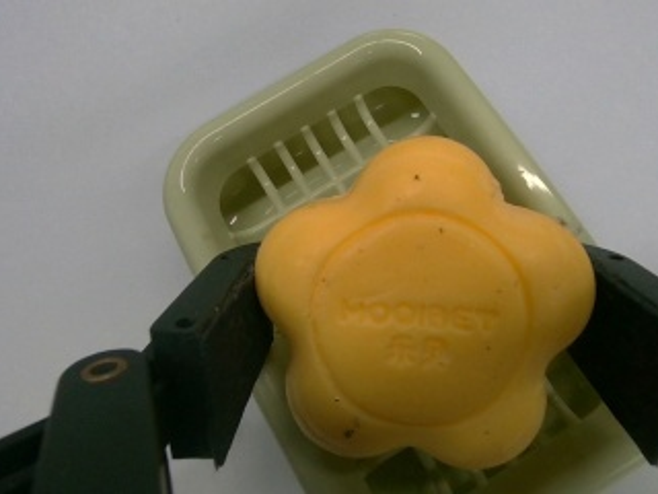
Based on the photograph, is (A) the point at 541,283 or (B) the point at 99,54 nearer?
(A) the point at 541,283

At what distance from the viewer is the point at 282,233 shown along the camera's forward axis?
0.076 meters

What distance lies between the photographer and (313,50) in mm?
157

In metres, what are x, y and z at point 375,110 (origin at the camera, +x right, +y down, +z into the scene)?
(0.014, -0.040, 0.131)

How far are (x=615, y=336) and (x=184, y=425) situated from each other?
74 millimetres

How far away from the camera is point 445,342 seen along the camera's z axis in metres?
0.066

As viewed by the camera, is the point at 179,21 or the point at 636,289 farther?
the point at 179,21

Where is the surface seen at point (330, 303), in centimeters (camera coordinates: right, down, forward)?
(0.0, 0.9, 6.8)

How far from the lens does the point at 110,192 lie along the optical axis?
0.518ft

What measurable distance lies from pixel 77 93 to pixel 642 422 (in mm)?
193

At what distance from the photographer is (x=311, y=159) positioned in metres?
0.134

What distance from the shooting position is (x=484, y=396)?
2.63 inches

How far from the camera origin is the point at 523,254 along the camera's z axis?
0.213ft

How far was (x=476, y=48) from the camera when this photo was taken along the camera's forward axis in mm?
147

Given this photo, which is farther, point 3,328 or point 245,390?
point 3,328

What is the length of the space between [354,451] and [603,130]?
0.125 metres

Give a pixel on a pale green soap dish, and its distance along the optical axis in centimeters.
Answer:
[241,155], 12.6 centimeters

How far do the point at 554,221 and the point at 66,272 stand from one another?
0.149 m

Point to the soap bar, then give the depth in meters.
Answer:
(424,309), 0.066 meters
